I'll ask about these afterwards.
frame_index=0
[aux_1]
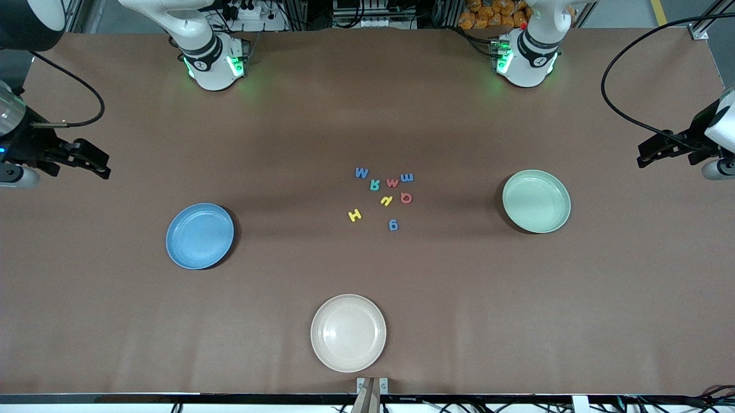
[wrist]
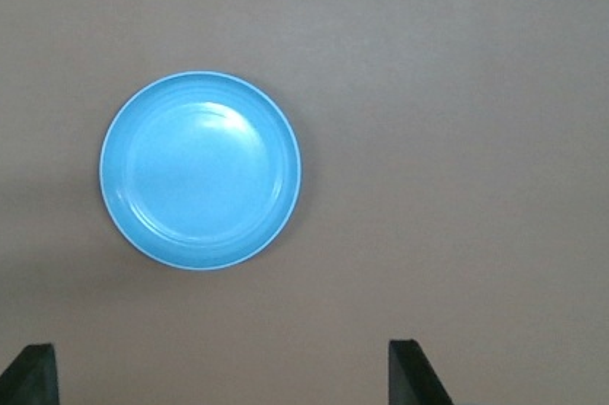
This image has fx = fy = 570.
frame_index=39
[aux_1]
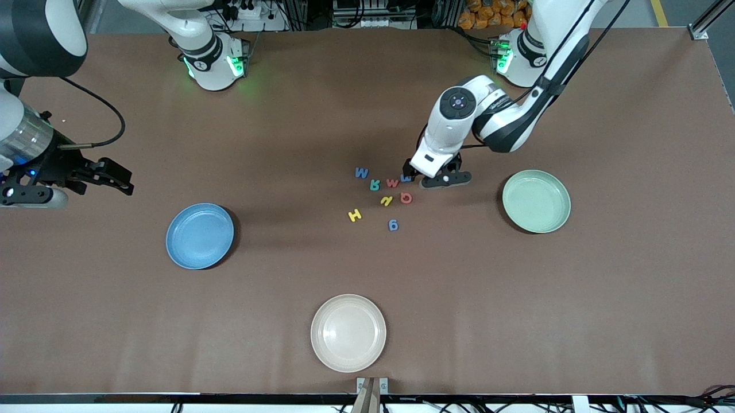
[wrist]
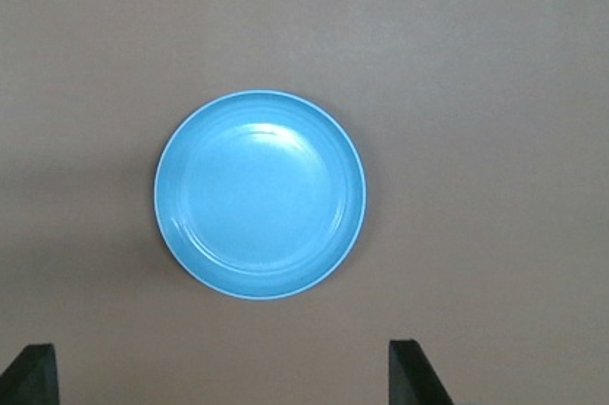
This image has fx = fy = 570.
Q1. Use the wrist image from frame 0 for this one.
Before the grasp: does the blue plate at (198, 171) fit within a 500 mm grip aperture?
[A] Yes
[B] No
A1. [A] Yes

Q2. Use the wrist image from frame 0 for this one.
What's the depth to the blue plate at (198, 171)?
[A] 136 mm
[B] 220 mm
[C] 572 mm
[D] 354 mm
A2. [C] 572 mm

